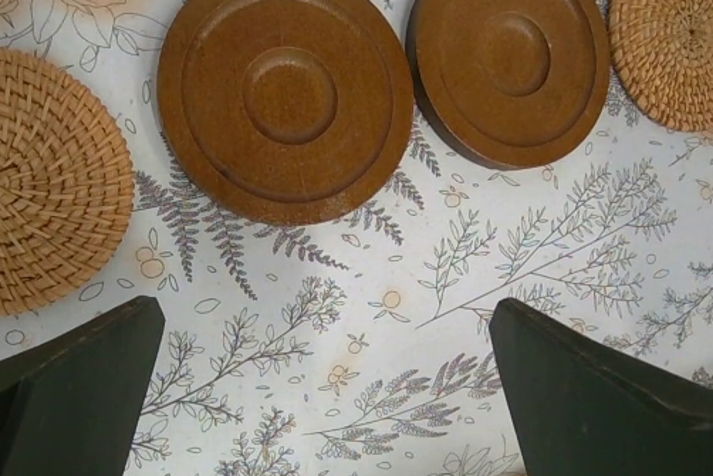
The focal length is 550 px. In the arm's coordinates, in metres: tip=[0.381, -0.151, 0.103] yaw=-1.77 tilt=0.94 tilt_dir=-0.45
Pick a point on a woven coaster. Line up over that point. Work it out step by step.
Woven coaster: at (9, 179)
Spot straight below the gripper: (260, 289)
Error right in the image ≈ -0.094 m
Error up in the image ≈ 0.041 m
Image right, in the arm's axes = (cos(yaw), sin(yaw)) = (cos(-1.77), sin(-1.77)) = (-0.198, -0.980)
Image up, in the arm's axes = (-sin(yaw), cos(yaw)) = (0.980, -0.198)
Move = error right × image right + error up × image up = -0.094 × (-0.198, -0.980) + 0.041 × (0.980, -0.198) = (0.059, 0.084) m
Goal = tip + move = (0.381, -0.151) + (0.059, 0.084) = (0.440, -0.067) m
Distance to move = √(0.059² + 0.084²) = 0.103 m
Lined up before the move (within 0.02 m)? 0.103 ≥ 0.02, so no
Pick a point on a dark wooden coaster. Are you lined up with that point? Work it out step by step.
Dark wooden coaster: at (286, 97)
Spot straight below the gripper: (260, 289)
Error right in the image ≈ 0.009 m
Error up in the image ≈ 0.080 m
Image right, in the arm's axes = (cos(yaw), sin(yaw)) = (cos(-1.77), sin(-1.77)) = (-0.198, -0.980)
Image up, in the arm's axes = (-sin(yaw), cos(yaw)) = (0.980, -0.198)
Move = error right × image right + error up × image up = 0.009 × (-0.198, -0.980) + 0.080 × (0.980, -0.198) = (0.077, -0.025) m
Goal = tip + move = (0.381, -0.151) + (0.077, -0.025) = (0.458, -0.176) m
Distance to move = √(0.077² + (-0.025)²) = 0.081 m
Lined up (within 0.02 m)? 0.081 ≥ 0.02, so no
